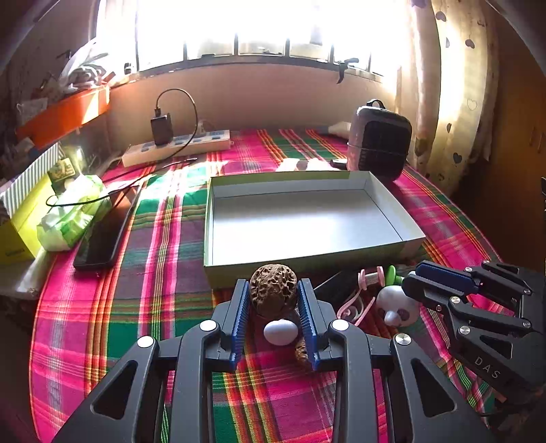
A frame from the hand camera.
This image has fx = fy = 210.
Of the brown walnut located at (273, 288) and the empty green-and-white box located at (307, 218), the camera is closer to the brown walnut.
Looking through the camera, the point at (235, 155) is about 15.6 in away.
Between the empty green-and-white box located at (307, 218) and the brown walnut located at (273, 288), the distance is 6.8 in.
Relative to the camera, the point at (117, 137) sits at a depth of 17.3 in.
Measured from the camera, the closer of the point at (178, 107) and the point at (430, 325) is the point at (430, 325).
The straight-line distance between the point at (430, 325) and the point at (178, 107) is 26.6 in.
